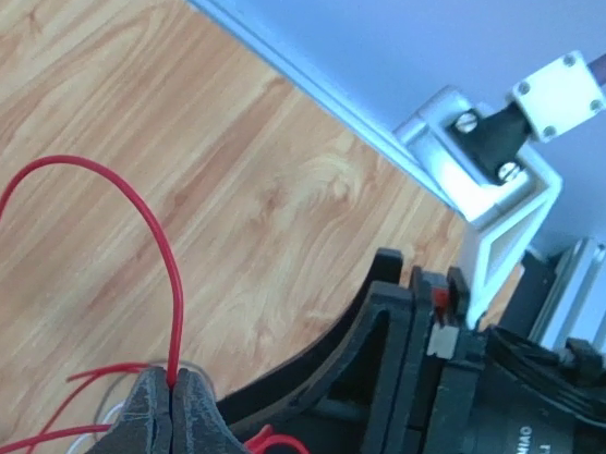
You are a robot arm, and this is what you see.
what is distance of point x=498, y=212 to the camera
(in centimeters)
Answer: 22.4 centimeters
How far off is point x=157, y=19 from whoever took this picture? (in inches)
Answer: 22.2 inches
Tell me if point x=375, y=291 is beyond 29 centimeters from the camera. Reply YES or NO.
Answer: NO
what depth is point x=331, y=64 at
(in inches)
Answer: 25.5 inches
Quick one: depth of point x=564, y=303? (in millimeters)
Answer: 628 millimeters
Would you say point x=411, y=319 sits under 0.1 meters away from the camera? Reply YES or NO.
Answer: NO
